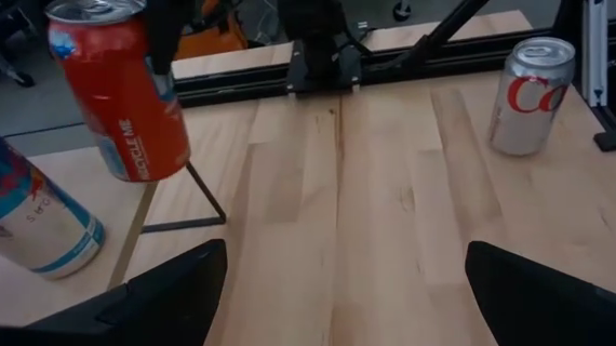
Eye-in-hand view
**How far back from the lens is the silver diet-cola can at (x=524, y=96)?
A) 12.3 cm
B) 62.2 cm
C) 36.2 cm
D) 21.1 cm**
C

